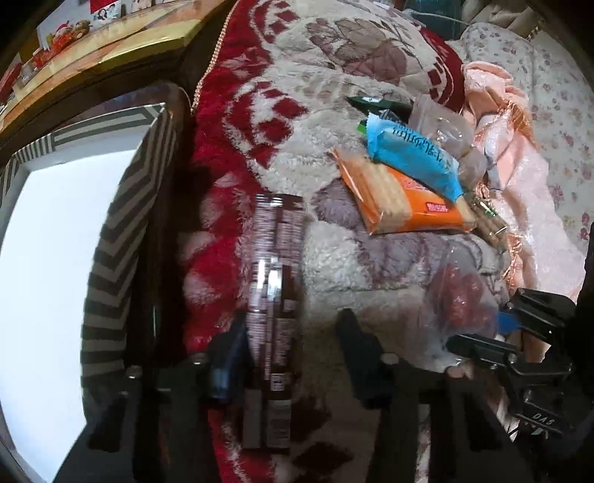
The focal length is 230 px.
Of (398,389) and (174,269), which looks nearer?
(398,389)

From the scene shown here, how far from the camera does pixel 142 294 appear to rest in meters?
0.10

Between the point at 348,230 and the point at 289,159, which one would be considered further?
the point at 289,159

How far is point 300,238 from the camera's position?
0.12 metres

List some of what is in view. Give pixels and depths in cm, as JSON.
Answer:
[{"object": "chevron-striped box", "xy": [111, 260], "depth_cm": 7.4}, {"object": "dark brown chocolate-bar wrapper", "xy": [275, 297], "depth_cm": 10.4}]

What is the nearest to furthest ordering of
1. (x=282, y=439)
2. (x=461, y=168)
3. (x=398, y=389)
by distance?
1. (x=398, y=389)
2. (x=282, y=439)
3. (x=461, y=168)

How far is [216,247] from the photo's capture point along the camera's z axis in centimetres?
12.2

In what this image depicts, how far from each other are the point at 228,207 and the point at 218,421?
129 mm

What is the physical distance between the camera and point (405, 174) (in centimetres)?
13.9

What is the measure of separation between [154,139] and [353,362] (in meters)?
0.14

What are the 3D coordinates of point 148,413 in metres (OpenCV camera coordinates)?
(-0.048, 0.052, 0.050)

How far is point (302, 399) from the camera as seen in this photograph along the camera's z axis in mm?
105

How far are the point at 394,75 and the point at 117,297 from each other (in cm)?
43.9

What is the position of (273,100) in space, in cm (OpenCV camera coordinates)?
(-1.9, -14.2, 17.4)

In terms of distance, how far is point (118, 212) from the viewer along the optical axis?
0.07 metres

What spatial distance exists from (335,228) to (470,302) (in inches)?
3.66

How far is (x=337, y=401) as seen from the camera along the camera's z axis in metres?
0.11

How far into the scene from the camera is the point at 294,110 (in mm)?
169
